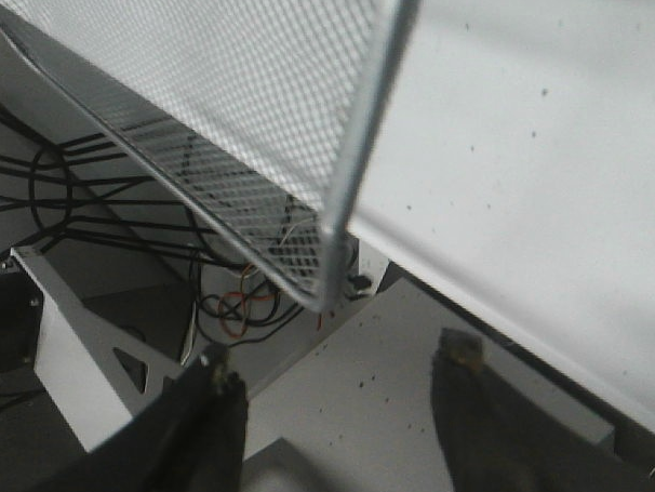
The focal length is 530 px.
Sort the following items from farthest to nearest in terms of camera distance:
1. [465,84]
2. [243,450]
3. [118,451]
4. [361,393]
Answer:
1. [361,393]
2. [465,84]
3. [243,450]
4. [118,451]

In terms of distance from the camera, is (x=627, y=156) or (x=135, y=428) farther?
(x=627, y=156)

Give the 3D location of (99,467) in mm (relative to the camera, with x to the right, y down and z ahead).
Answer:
(-30, 29, 71)

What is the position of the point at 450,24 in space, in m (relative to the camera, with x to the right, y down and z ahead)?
(0.049, -0.089, 0.214)

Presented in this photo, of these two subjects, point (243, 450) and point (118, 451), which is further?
point (243, 450)

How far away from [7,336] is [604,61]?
48.2 cm

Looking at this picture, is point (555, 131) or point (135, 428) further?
point (555, 131)

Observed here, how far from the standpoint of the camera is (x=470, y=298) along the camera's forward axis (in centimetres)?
22.5

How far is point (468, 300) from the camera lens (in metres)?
0.226

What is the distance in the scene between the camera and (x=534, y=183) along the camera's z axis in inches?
7.92

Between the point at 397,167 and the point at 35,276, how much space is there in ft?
1.245

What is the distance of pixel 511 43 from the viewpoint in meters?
0.200

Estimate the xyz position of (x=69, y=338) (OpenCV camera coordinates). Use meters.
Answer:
(-0.223, 0.080, 0.464)

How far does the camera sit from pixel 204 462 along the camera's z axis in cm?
9.2

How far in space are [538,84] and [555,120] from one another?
0.57 inches

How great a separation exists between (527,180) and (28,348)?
1.519 ft

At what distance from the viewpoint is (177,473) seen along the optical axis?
7.8 centimetres

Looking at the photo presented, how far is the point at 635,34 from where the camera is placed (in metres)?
0.174

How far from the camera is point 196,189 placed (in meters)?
0.195

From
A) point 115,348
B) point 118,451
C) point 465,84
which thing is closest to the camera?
point 118,451

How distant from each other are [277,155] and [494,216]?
12.6 cm

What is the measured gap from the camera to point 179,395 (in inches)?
3.56

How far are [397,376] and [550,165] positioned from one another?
23.04 inches
